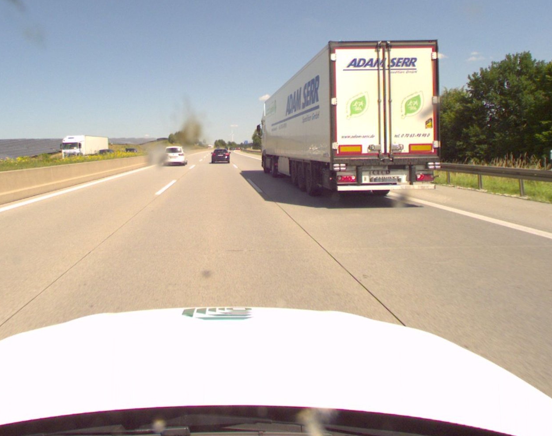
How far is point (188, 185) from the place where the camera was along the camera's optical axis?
56.1ft

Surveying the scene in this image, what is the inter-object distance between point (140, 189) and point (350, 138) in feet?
29.5

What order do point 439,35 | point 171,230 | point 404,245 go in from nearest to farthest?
point 404,245 → point 171,230 → point 439,35

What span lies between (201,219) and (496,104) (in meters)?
44.3

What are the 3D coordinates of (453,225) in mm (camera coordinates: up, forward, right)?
(-63, 8743, 3220)

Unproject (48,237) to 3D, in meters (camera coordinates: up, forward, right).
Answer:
(-0.36, 7.05, -3.95)

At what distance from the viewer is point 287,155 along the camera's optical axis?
55.1 feet

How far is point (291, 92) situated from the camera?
49.7ft

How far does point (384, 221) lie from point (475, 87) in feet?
150

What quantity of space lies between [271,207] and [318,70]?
3777 millimetres

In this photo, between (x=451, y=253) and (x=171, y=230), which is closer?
(x=451, y=253)

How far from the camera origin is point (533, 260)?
6.21 m

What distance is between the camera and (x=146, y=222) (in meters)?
8.65

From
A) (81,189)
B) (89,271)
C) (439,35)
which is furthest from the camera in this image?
(81,189)

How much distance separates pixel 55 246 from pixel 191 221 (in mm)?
2935

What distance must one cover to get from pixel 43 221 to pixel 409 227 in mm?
7358

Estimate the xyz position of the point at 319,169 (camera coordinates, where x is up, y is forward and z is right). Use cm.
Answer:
(135, 1196, 111)

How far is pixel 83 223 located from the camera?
8.37 metres

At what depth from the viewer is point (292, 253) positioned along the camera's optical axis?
20.7 ft

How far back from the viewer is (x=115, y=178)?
2099cm

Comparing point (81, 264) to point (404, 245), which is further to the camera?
point (404, 245)

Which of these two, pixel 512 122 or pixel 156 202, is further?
pixel 512 122

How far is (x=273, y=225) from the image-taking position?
8474mm
